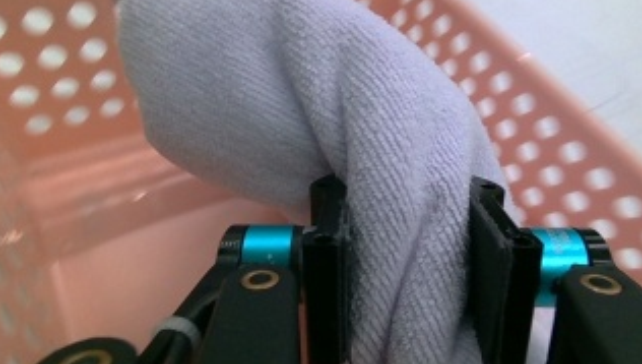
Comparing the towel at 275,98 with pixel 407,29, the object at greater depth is pixel 407,29.
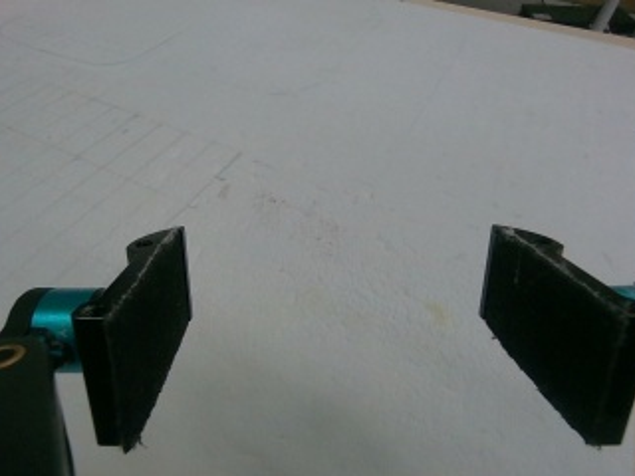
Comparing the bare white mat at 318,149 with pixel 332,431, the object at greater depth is the bare white mat at 318,149.
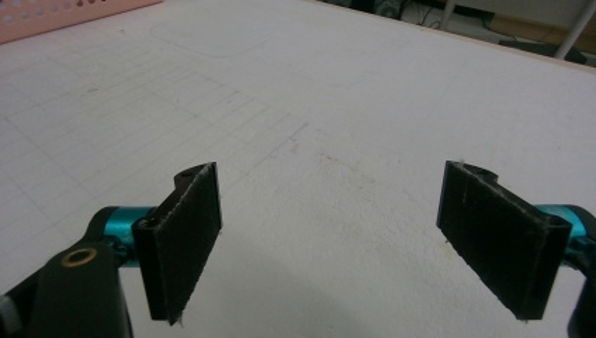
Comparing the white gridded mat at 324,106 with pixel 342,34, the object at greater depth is pixel 342,34.
